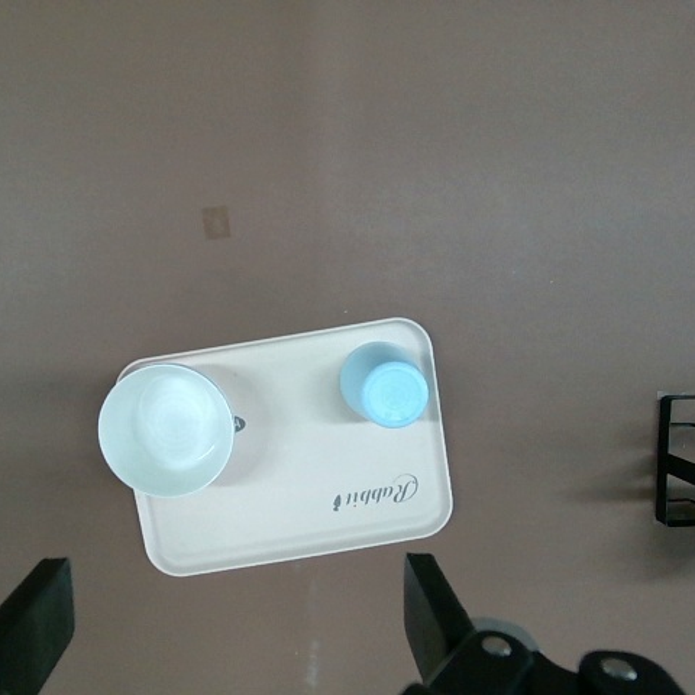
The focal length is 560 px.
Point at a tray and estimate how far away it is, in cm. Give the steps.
Position in the image: (319, 481)
Edge pixels: (270, 339), (305, 556)
Size in the image = √((305 - 270)² + (556 - 339)²) = 220 px
Real size ≈ 22.1 cm
Distance from the camera = focal length × real size / size in the image = 560 × 22.1 / 220 = 56.3 cm
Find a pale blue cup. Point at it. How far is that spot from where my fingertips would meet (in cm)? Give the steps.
Where the fingertips would meet: pixel (241, 566), depth ≈ 16.4 cm
Pale blue cup: pixel (382, 384), depth ≈ 45.5 cm
Forward = object depth - fingertip depth = 45.5 - 16.4 = 29.1 cm
Right of the fingertips ≈ 9.6 cm
Down from the fingertips ≈ -3.7 cm
Distance = √(forward² + right² + down²) = √(29.1² + 9.6² + (-3.7)²) = 30.9 cm
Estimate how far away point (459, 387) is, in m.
0.548
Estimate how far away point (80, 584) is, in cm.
56.6
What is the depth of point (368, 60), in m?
0.516
